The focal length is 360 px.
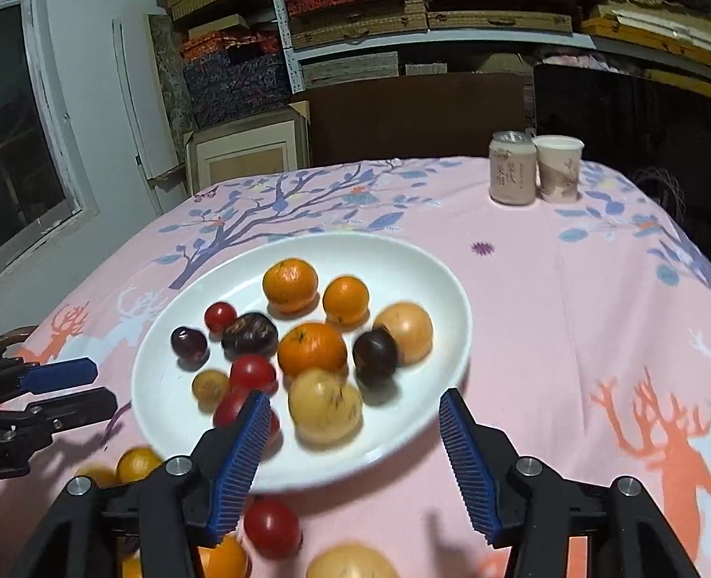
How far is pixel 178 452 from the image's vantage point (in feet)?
0.597

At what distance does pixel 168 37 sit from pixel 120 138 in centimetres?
58.4

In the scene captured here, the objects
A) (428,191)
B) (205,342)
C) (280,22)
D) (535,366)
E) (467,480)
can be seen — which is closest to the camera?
(467,480)

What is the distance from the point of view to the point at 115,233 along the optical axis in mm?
1286

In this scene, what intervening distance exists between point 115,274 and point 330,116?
1108mm

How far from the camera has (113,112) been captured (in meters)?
1.147

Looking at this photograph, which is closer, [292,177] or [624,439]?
[624,439]

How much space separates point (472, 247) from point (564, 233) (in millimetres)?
118

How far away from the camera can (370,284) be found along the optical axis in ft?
1.047

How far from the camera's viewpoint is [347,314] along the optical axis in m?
0.270

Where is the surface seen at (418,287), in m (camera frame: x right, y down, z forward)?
(0.051, -0.001, 0.291)

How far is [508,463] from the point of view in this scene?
3.08 inches

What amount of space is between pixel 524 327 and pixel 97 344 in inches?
16.44

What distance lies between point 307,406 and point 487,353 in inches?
5.33

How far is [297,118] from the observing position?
51.49 inches

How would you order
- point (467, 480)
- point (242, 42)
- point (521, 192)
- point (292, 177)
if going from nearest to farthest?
point (467, 480), point (521, 192), point (292, 177), point (242, 42)

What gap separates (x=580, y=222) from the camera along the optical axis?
1.233 feet

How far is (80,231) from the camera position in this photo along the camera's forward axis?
112.4cm

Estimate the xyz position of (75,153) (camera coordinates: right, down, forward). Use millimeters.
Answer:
(-1113, -555, 1046)

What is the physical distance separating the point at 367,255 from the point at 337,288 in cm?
7.4

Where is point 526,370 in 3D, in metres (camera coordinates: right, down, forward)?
(0.116, 0.055, 0.222)

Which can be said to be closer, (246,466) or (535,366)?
(246,466)
